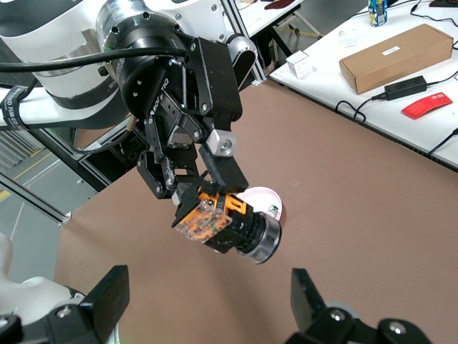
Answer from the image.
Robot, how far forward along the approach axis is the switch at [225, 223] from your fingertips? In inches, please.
2.9 inches
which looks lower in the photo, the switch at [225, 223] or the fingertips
The fingertips
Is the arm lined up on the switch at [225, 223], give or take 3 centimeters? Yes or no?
Yes
